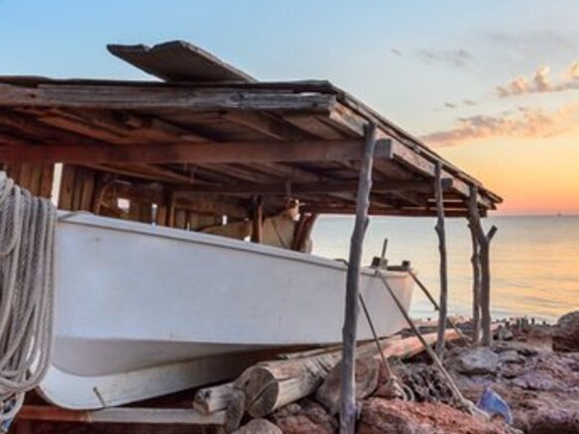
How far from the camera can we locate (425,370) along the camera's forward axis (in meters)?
6.40

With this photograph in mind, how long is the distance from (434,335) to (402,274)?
1949 millimetres

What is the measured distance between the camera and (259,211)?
29.8ft

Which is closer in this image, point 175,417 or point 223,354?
point 175,417

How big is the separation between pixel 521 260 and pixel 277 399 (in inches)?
1947

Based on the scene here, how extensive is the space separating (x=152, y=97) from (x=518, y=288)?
29.8m

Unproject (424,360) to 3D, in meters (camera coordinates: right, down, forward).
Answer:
(1.90, 1.99, 8.73)

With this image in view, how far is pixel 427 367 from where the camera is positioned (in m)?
6.65

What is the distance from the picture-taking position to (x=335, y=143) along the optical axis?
4.95 metres

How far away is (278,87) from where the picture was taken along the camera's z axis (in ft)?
13.2

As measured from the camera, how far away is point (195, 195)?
8257 millimetres

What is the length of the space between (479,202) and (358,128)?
16.0 feet

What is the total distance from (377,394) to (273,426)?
46.1 inches

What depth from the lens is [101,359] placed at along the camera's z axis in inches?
173

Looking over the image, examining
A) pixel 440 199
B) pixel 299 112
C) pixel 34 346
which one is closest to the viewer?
pixel 34 346

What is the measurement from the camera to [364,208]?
506 centimetres

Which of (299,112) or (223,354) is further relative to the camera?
(223,354)

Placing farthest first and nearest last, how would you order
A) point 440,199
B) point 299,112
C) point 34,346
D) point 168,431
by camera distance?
point 440,199 → point 168,431 → point 299,112 → point 34,346

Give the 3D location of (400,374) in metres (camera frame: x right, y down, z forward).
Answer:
(1.08, 1.51, 6.06)

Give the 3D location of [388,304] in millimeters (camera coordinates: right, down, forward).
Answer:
(1406, 1233, 8879)

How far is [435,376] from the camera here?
6190 millimetres

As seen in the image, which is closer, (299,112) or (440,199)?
(299,112)

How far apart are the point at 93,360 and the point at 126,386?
406mm
